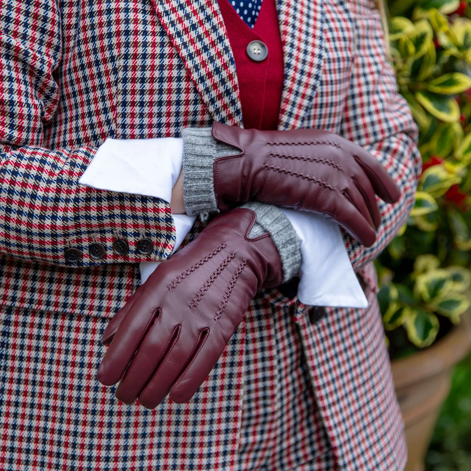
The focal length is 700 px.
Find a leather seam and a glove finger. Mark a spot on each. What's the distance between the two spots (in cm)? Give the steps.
Leather seam: pixel (299, 175), depth ≈ 74.0 cm
Glove finger: pixel (127, 340), depth ≈ 66.4 cm
Gap across the image ≈ 23.5 cm
Depth gap = 74.0 - 66.4 = 7.6 cm
Total distance = sqrt(gap across the image^2 + depth gap^2) = sqrt(23.5^2 + 7.6^2) = 24.7 cm
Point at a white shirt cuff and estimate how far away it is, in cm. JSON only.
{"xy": [136, 167], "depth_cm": 69.5}
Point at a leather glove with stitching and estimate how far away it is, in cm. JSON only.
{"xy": [188, 312], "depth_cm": 67.4}
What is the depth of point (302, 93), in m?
0.786
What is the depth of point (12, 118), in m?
0.713
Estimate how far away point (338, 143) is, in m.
0.771
